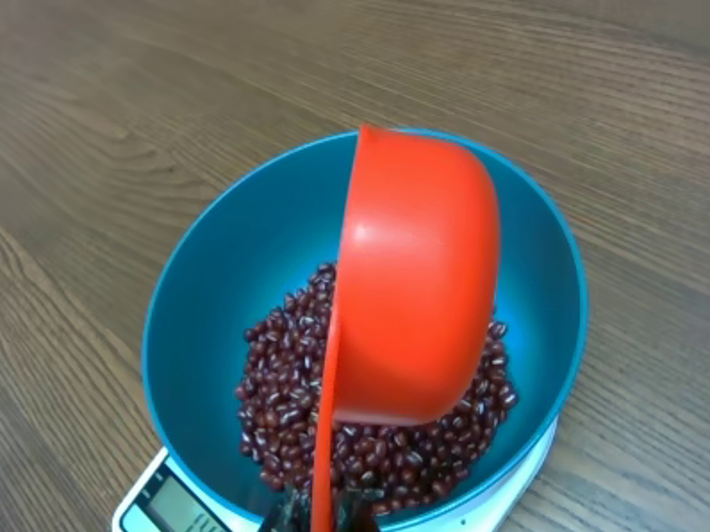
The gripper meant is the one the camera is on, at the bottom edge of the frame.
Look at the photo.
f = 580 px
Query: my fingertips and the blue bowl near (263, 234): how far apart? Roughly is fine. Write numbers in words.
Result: Twenty centimetres.
